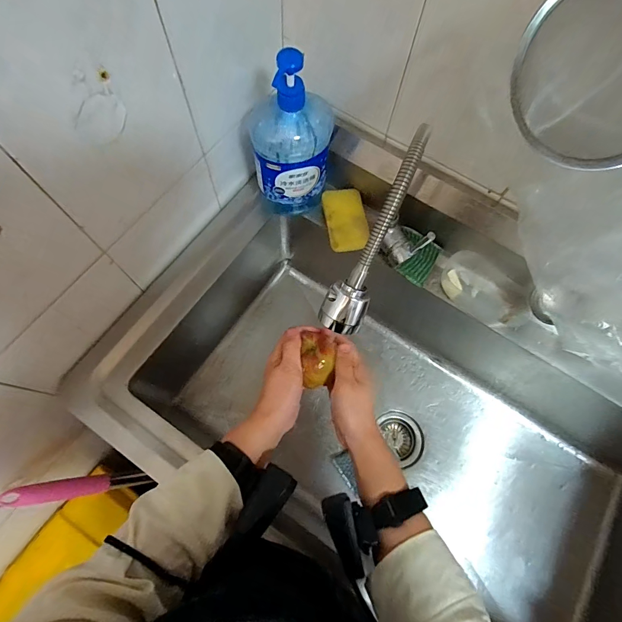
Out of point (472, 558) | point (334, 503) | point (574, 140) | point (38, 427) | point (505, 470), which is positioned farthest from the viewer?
point (505, 470)

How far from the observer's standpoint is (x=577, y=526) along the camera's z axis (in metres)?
0.710

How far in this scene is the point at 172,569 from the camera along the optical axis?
12.27 inches

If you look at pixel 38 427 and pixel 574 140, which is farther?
pixel 38 427

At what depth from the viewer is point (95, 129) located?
1.197ft

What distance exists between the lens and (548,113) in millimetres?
284

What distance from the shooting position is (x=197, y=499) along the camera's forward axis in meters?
0.341

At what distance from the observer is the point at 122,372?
0.541 metres

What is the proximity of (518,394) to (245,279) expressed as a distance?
593 millimetres

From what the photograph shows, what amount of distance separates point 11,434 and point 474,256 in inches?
30.46

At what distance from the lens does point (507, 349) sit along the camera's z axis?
2.201 feet

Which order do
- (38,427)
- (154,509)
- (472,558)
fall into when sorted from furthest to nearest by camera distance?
1. (472,558)
2. (38,427)
3. (154,509)

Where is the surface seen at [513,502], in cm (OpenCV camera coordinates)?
(40.6, 38.4, 71.5)

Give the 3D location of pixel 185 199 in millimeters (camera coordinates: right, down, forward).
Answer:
(-191, -170, 545)

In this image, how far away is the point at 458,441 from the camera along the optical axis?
0.746 metres

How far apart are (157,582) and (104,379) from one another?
321 mm

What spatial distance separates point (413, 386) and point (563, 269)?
527mm

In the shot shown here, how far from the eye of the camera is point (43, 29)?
28.2 cm

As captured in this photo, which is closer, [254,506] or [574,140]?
[574,140]

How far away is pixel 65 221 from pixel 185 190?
0.179m

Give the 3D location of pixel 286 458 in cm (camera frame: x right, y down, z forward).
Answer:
(-5.1, 30.8, 74.4)

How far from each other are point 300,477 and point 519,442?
46.4 centimetres
